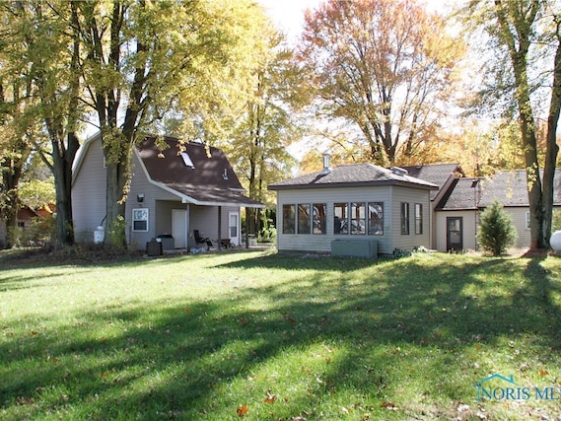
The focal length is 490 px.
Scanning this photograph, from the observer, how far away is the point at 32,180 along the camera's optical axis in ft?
99.9

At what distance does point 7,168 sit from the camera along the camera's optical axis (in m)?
26.4

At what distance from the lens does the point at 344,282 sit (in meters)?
12.3

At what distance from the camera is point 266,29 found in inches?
1310

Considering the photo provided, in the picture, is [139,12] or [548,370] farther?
[139,12]

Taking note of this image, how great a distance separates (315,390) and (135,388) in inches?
71.3

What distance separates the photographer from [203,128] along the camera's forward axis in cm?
2152

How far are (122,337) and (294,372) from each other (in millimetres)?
2640

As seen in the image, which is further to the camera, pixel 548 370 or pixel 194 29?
pixel 194 29

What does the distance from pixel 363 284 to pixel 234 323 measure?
16.9ft

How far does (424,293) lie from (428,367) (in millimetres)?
5054

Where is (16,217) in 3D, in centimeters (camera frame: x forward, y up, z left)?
(2821, -41, 1553)

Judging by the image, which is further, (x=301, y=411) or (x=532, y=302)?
(x=532, y=302)

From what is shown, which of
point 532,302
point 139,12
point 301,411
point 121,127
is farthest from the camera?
point 121,127

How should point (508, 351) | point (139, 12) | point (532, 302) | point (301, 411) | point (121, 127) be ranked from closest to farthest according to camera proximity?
point (301, 411), point (508, 351), point (532, 302), point (139, 12), point (121, 127)

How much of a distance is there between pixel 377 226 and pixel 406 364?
45.0 ft

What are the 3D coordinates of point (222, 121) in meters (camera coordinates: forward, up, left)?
(21.64, 3.95, 2.59)

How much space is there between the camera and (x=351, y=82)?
103 feet

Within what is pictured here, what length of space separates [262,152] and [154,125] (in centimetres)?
1521

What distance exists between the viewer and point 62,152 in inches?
892

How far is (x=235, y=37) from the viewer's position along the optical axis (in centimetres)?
1878

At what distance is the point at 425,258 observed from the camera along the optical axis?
17771 mm

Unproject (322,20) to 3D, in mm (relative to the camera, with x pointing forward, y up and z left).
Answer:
(31077, 12091, -2686)
